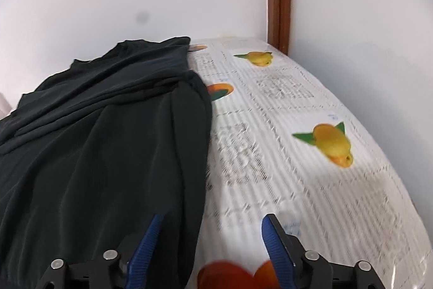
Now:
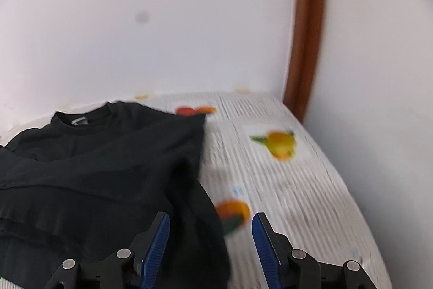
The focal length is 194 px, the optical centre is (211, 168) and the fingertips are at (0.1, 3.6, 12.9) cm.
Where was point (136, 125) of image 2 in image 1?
[144, 51]
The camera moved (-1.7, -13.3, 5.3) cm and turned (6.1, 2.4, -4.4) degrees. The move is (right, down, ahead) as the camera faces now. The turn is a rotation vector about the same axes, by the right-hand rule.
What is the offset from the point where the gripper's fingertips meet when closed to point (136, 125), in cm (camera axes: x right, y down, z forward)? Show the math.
In image 1: (144, 51)
Lens distortion: too large to triangulate
Depth by eye ≈ 30.9 cm
Right of the camera ≈ -12.9 cm
Down from the camera ≈ -7.4 cm
From the fingertips = (right, down, depth) − fingertips = (-12.9, -7.4, 30.9) − (0.1, 3.6, 12.9) = (-13.0, -11.0, 18.0) cm
Is that point where the fingertips would close? no
